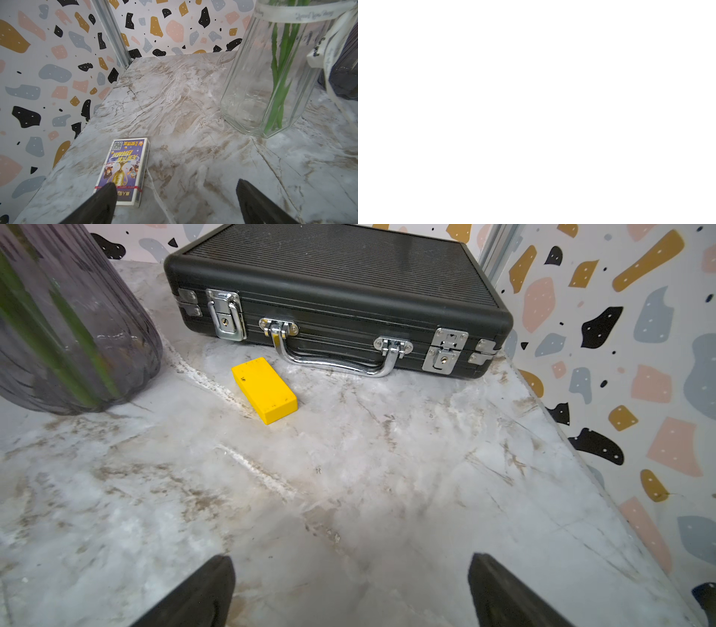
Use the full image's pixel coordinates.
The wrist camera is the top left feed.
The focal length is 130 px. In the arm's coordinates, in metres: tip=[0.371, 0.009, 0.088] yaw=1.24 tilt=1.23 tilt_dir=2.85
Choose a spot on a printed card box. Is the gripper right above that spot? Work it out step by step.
Printed card box: pixel (124, 170)
Spot straight below the gripper: (185, 209)
Offset right in the image: about -0.081 m
Offset up in the image: about 0.042 m
Image right, in the arm's axes = (cos(yaw), sin(yaw)) = (cos(1.24), sin(1.24)) = (0.325, 0.946)
Image up, in the arm's axes = (-sin(yaw), cos(yaw)) = (-0.946, 0.325)
Move = offset right * image right + offset up * image up = -0.081 * (0.325, 0.946) + 0.042 * (-0.946, 0.325) = (-0.066, -0.063) m
Goal = tip + move = (0.371, 0.009) + (-0.066, -0.063) = (0.305, -0.054) m
Length of the move = sqrt((-0.066)^2 + (-0.063)^2) = 0.091 m
Lined up (within 0.02 m)? 0.091 >= 0.02, so no
